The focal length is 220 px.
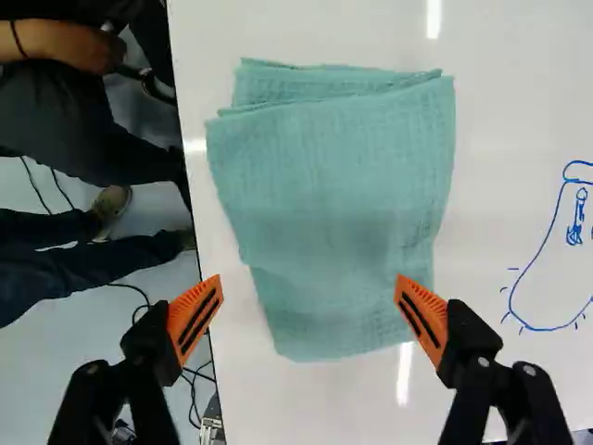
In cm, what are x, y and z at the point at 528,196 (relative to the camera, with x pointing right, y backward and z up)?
(19.8, -19.3, 3.1)

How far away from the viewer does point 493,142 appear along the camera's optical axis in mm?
185

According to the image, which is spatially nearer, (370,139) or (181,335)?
(181,335)

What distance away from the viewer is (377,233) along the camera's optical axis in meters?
0.186

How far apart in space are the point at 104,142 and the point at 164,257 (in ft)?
1.627

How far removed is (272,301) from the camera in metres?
0.202

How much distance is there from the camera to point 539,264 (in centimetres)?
20.5

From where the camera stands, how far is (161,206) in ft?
3.209

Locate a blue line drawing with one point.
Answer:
(548, 329)

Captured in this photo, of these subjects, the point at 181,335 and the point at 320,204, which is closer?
the point at 181,335

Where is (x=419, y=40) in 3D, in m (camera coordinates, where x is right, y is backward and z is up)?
(0.088, -0.168, 0.147)

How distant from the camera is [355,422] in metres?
0.233

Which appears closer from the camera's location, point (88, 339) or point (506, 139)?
point (506, 139)

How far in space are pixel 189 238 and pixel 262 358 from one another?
34.09 inches

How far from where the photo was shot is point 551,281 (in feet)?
0.682

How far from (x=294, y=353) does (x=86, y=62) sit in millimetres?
612

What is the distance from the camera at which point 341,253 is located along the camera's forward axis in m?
0.188

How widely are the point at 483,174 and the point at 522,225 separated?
0.203ft
